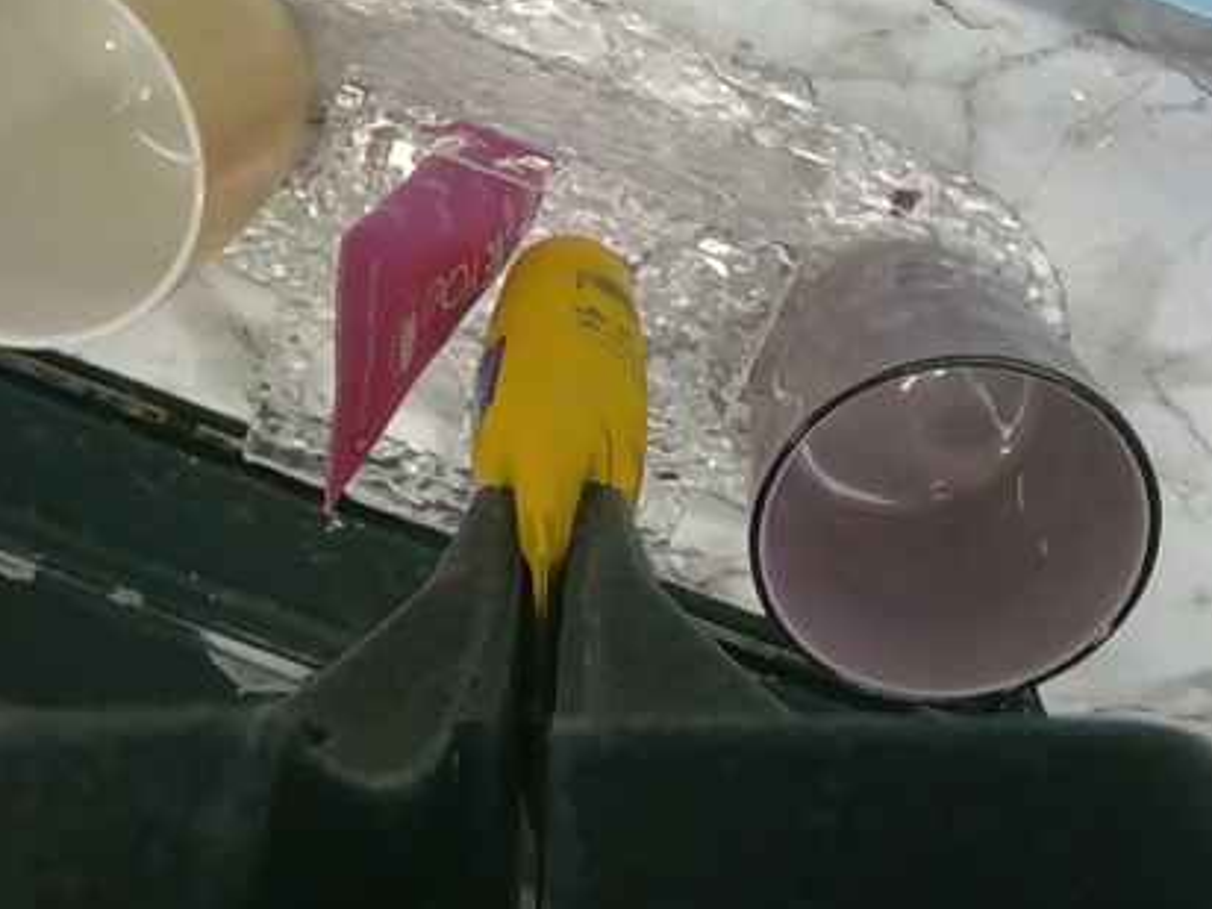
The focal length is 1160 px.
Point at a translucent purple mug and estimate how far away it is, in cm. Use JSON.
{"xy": [957, 513], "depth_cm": 32.7}
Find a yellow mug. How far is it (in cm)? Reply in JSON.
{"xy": [48, 116], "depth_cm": 28.6}
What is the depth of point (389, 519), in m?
0.360
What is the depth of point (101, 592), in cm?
38.6
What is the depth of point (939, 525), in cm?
32.6
